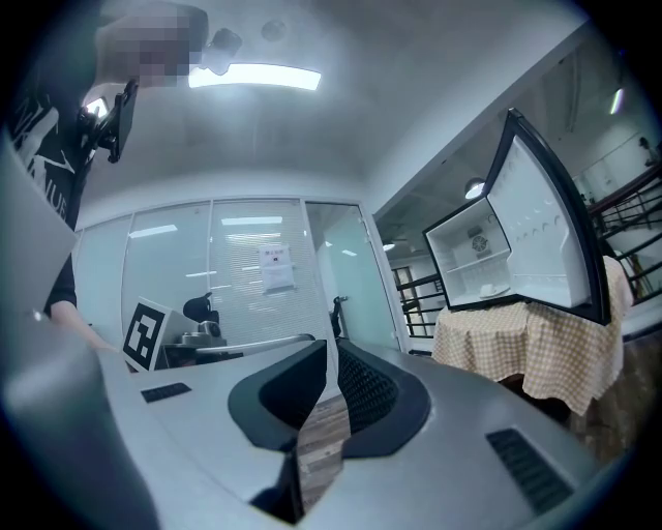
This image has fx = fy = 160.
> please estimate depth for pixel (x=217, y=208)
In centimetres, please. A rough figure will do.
151 centimetres
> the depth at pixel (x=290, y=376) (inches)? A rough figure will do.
3 inches
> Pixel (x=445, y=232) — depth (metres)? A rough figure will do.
0.78 metres
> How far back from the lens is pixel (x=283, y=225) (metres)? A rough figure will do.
1.76 metres
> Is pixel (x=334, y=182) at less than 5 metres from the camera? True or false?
true
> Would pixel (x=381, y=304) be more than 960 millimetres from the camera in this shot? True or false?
true
